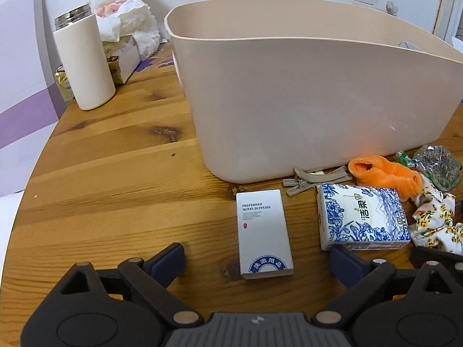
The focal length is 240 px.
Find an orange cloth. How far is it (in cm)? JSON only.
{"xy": [387, 173], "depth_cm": 17.8}
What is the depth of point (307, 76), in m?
0.12
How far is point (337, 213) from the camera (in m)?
0.15
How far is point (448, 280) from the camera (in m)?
0.07
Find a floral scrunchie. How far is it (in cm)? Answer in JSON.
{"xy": [439, 222], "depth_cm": 14.4}
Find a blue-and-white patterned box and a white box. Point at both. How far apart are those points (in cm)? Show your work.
Blue-and-white patterned box: pixel (361, 216), depth ≈ 15.1 cm
White box: pixel (263, 233), depth ≈ 15.1 cm
Gap in the image plane ≈ 6.7 cm
Depth gap = 15.1 − 15.1 = 0.0 cm
Distance = √(gap in the image plane² + depth gap²) = √(6.7² + 0.0²) = 6.7 cm
